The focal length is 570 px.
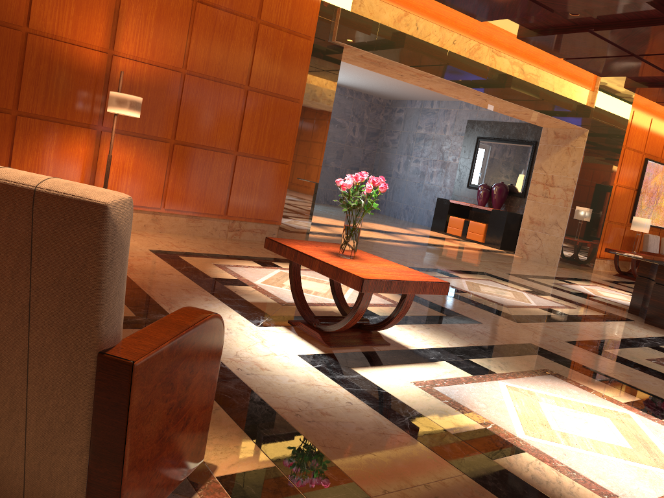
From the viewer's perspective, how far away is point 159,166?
6.53 metres

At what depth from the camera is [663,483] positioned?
2588mm

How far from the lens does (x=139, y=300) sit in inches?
153

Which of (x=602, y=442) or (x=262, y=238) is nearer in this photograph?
(x=602, y=442)

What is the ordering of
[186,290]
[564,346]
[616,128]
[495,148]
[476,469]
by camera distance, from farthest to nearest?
[495,148] → [616,128] → [564,346] → [186,290] → [476,469]

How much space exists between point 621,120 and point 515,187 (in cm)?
272

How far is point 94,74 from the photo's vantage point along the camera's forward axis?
5955 mm

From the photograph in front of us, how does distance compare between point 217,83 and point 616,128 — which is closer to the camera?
point 217,83

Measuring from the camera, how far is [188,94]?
656 centimetres

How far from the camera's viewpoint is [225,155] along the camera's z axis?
22.8ft

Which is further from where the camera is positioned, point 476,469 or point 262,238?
point 262,238

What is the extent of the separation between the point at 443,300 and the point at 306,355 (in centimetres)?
277

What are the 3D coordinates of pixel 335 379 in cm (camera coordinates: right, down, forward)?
(2, 83, 310)

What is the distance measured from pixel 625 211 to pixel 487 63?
5.58 metres

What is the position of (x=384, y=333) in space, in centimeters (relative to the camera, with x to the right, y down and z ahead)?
(39, 79, 420)

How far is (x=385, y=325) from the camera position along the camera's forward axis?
382 centimetres

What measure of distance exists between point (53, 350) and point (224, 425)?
1.09 metres

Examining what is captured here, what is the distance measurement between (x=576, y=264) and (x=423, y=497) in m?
10.7

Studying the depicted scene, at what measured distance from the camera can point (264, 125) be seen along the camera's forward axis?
7183mm

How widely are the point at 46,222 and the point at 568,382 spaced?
3521mm

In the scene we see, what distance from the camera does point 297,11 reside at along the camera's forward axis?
23.4 feet

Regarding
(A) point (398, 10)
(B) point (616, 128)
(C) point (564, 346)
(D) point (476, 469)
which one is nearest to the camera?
(D) point (476, 469)

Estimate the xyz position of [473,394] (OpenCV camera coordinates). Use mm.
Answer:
(803, 960, 3271)
